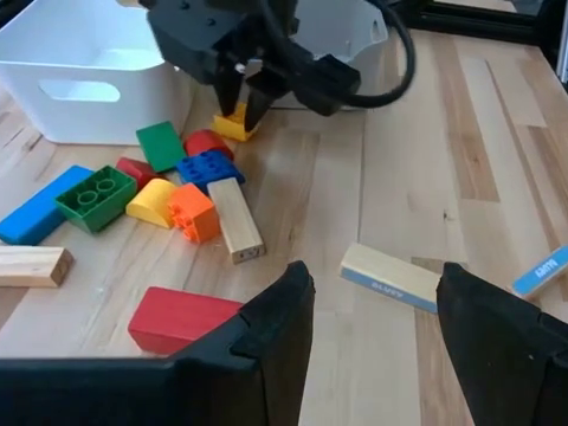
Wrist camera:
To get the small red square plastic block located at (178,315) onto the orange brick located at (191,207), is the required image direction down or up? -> up
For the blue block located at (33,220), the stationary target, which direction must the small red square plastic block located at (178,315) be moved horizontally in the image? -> left
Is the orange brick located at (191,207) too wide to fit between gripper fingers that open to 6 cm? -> no
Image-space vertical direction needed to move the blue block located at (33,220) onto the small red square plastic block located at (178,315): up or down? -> down
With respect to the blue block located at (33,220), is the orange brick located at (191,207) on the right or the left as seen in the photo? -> right
